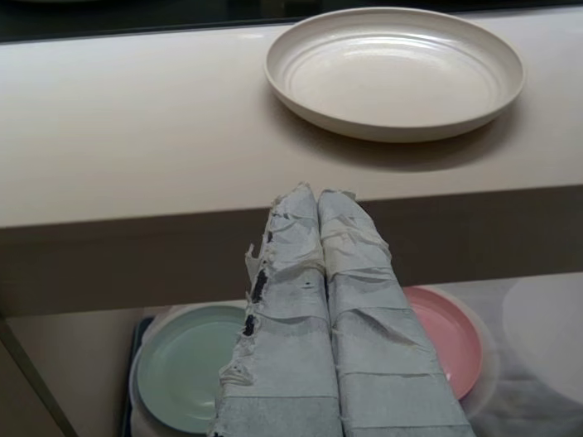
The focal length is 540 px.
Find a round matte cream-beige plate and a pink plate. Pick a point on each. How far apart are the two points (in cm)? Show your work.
Round matte cream-beige plate: pixel (393, 74), depth ≈ 44.9 cm
Pink plate: pixel (453, 333), depth ≈ 73.7 cm
Offset in the image plane ≈ 30.4 cm
Depth offset = 73.7 − 44.9 = 28.8 cm
Distance = √(offset in the image plane² + depth offset²) = √(30.4² + 28.8²) = 41.9 cm
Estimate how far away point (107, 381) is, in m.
0.67
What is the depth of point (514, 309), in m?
0.78
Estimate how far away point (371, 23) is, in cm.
48.8
